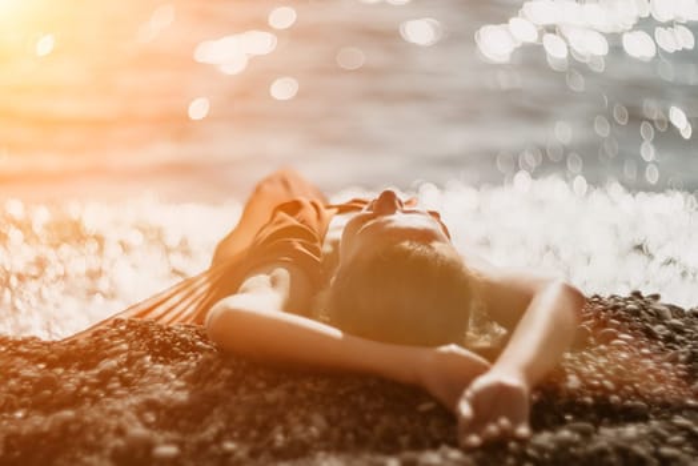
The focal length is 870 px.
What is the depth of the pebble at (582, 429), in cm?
334.8
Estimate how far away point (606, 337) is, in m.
4.199
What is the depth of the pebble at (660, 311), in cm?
460.2
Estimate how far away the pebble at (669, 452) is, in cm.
325.6
